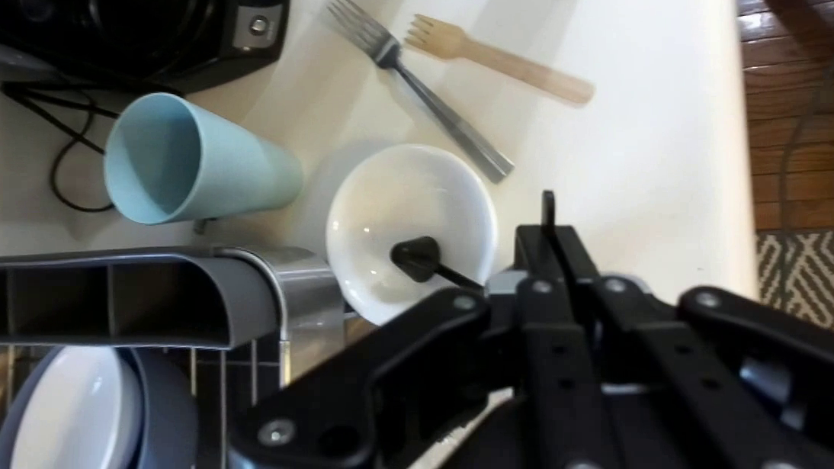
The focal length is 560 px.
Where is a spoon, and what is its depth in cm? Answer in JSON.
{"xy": [419, 259], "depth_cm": 40.4}
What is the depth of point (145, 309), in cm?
36.6
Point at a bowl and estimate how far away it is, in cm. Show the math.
Position in the image: (366, 197)
Opposite edges: (328, 260), (487, 191)
Size in pixels = √((487 − 328)² + (260 − 191)²) = 173 px
Real size ≈ 13.4 cm
Distance from the camera = focal length × real size / size in pixels = 560 × 13.4 / 173 = 43.4 cm
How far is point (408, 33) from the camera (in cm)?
45.3
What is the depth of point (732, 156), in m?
0.358
